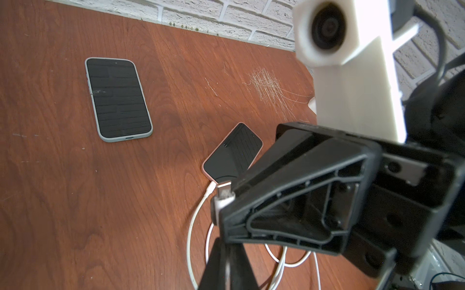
**Relative to the gripper, is the grey phone seen at [118, 98] on the left?
[1] No
[2] Yes**
2

**How far forward must the end effector still travel before its fingertips draw even with the grey phone seen at [118, 98]?
[1] 21.1 cm
[2] 31.8 cm**
1

**What vertical jog, in the gripper's frame, puts the fingertips in line with the grey phone seen at [118, 98]?
[1] down: 3.4 cm
[2] up: 3.4 cm**
2

